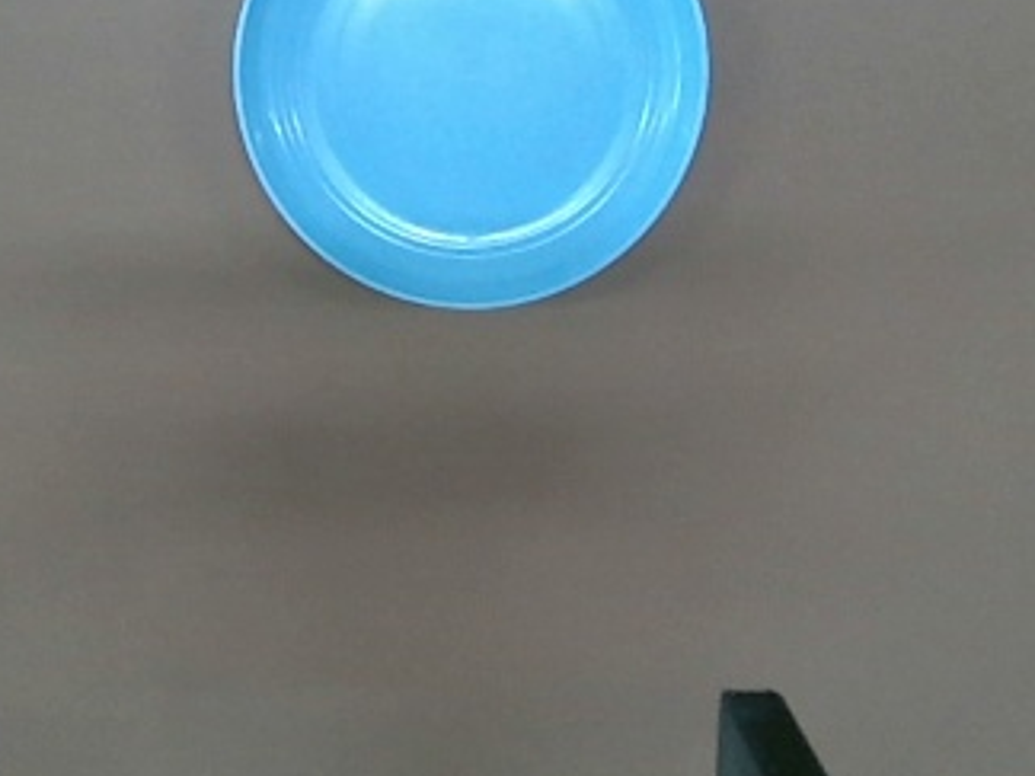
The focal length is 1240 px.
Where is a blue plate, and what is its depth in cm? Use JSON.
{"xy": [471, 52], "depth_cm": 53.0}
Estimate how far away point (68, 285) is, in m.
0.554
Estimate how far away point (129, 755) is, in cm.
60.1
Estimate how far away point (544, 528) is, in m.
0.580
